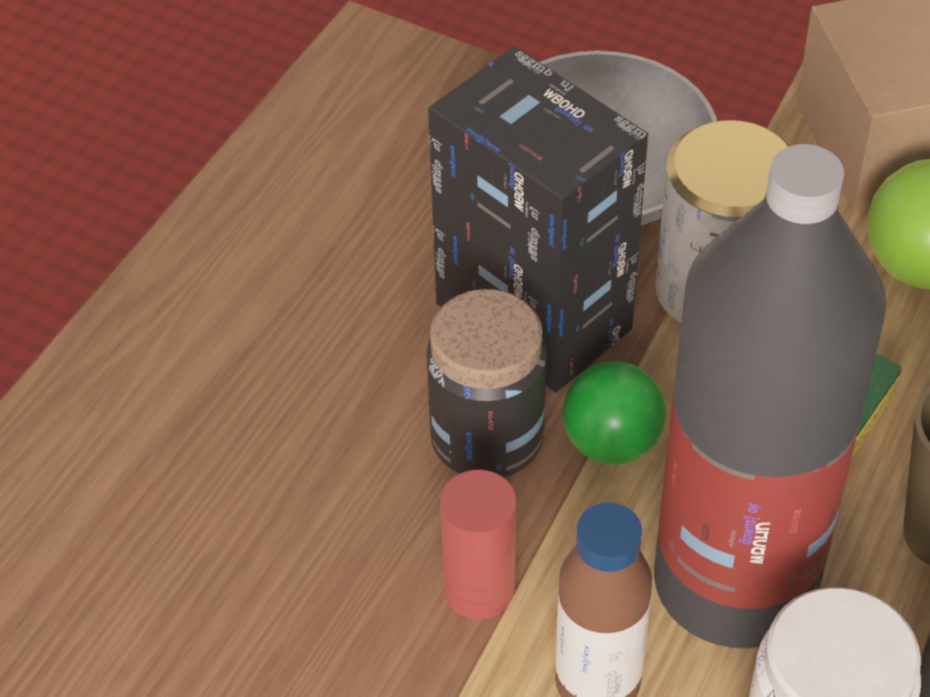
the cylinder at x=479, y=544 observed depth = 0.98 m.
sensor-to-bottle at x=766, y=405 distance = 0.86 m.
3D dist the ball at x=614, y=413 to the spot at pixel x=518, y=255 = 0.10 m.
